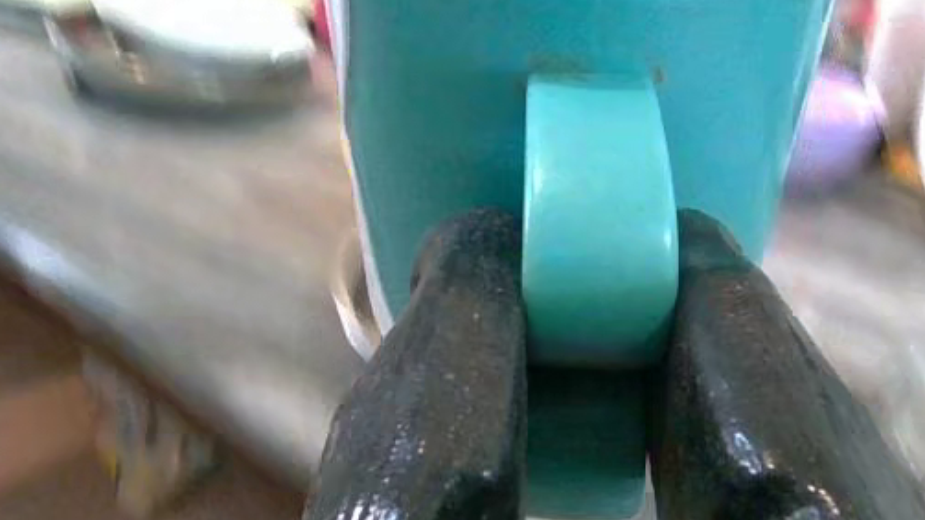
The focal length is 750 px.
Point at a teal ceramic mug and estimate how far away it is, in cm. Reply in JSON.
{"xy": [583, 45], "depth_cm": 8.6}
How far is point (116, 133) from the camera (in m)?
0.495
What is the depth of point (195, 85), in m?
0.501
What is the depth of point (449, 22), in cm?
8.8
